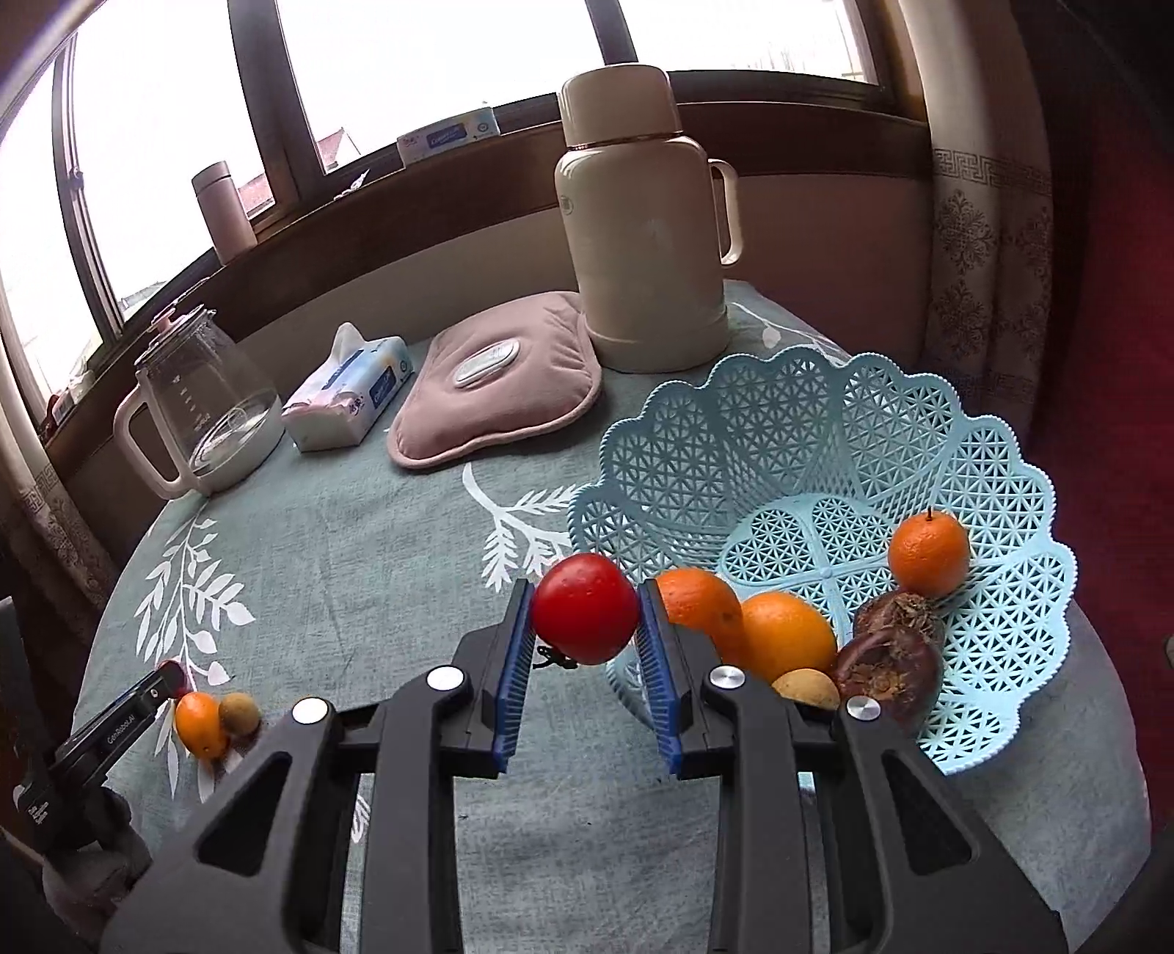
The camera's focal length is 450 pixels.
Which side of the image centre has room free of the dark wrinkled fruit seen at (x=899, y=607), left or right?
left

If the dark wrinkled fruit seen at (x=899, y=607) and the red tomato seen at (x=585, y=610) were both pushed rightward across the camera's view, which of the red tomato seen at (x=585, y=610) or the dark wrinkled fruit seen at (x=899, y=607) would be in the lead?
the dark wrinkled fruit

